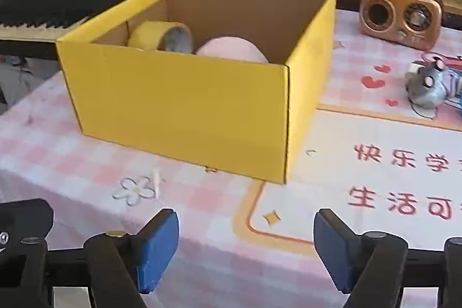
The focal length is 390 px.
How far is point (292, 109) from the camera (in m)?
0.308
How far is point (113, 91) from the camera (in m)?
0.354
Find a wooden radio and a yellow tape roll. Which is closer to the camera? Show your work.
Wooden radio: at (405, 16), depth ≈ 55.7 cm
Yellow tape roll: at (153, 35), depth ≈ 43.8 cm
Compare the depths: 43.8 < 55.7
Answer: yellow tape roll
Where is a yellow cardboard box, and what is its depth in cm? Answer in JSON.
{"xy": [236, 116], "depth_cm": 31.6}
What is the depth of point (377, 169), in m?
0.355
